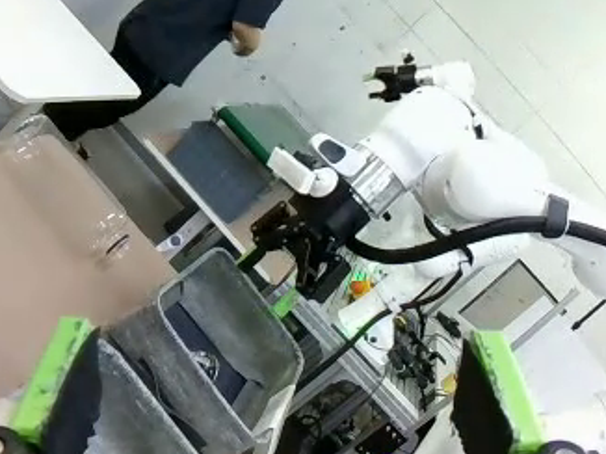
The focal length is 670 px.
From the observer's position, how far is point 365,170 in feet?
2.637

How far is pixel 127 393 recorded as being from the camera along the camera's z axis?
69.1 centimetres

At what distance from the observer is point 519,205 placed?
756 millimetres

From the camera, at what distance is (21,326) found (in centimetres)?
78.0

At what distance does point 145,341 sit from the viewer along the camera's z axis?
834 millimetres

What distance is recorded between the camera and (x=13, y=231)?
0.940 meters

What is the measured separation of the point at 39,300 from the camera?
857 mm

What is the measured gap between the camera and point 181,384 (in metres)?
0.835
